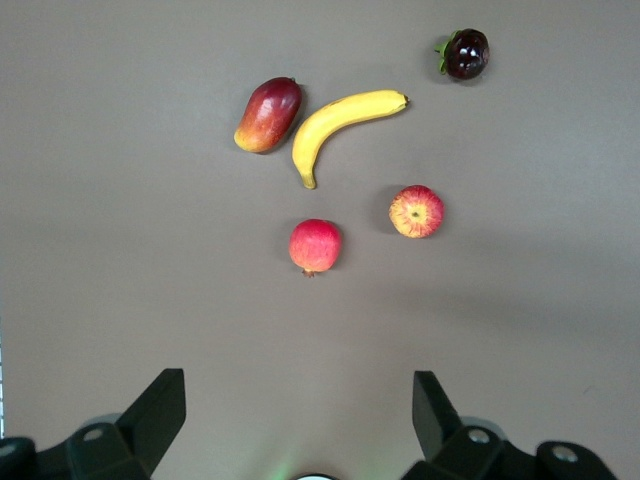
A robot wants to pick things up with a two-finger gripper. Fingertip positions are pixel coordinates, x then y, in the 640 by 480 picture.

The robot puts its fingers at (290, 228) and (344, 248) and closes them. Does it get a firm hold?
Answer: Yes

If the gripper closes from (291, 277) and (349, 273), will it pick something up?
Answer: No

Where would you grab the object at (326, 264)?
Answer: [[292, 224], [338, 262]]

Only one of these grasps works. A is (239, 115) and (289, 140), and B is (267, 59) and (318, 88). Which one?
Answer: A

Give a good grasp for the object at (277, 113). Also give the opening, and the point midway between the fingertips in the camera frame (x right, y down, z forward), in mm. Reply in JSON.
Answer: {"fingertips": [[245, 102], [295, 131]], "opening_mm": 86, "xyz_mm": [-78, -188, 569]}

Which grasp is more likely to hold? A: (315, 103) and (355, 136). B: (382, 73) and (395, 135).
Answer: A

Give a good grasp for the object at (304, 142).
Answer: [[321, 103], [347, 135]]

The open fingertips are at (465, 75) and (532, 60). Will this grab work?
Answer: No

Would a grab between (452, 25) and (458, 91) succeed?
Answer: Yes

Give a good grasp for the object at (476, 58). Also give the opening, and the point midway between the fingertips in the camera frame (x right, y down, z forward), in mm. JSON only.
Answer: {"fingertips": [[438, 39], [487, 76]], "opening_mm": 84, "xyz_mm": [189, -253, 522]}

